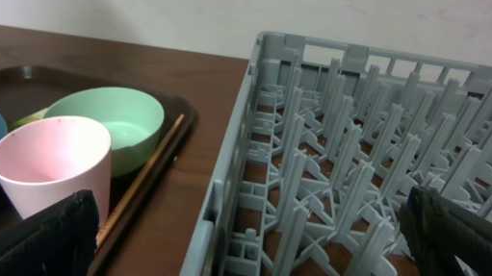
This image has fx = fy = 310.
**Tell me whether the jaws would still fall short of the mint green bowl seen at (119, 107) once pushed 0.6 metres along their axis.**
no

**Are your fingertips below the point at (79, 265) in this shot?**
No.

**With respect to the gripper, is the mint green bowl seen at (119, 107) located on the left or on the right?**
Left, as far as I can tell.

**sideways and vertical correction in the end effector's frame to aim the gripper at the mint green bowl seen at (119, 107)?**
Shift 0.146 metres to the left and 0.085 metres down.

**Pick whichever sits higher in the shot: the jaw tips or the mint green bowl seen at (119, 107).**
In the shot, the mint green bowl seen at (119, 107) appears higher than the jaw tips.

